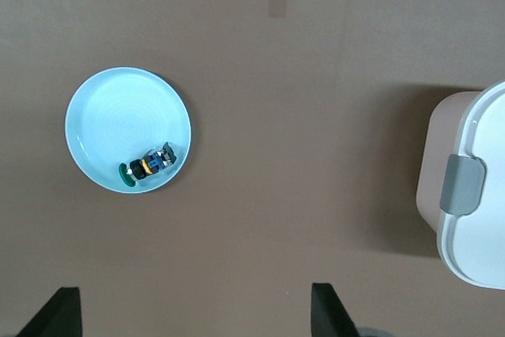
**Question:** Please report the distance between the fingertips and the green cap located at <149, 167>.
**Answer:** 398 millimeters

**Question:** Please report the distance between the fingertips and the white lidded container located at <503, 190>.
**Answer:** 401 millimeters

